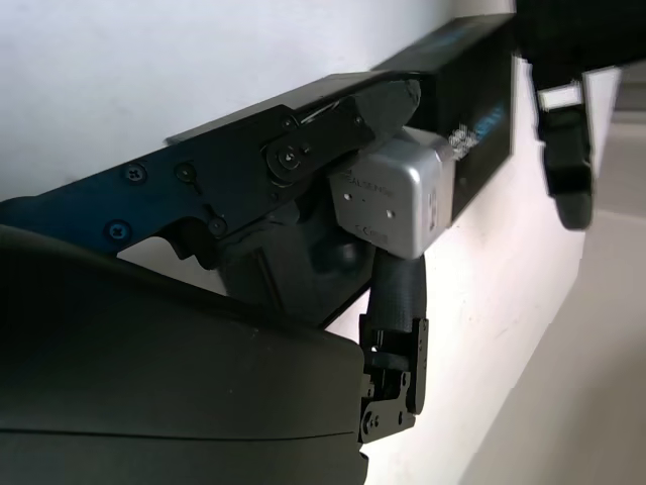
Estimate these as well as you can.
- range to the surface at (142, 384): 6 cm.
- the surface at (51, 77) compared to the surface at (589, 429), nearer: The surface at (51, 77).
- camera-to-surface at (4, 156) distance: 11 cm.
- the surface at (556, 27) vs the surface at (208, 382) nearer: The surface at (208, 382).
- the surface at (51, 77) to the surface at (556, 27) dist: 21 cm.
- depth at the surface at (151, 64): 13 cm.
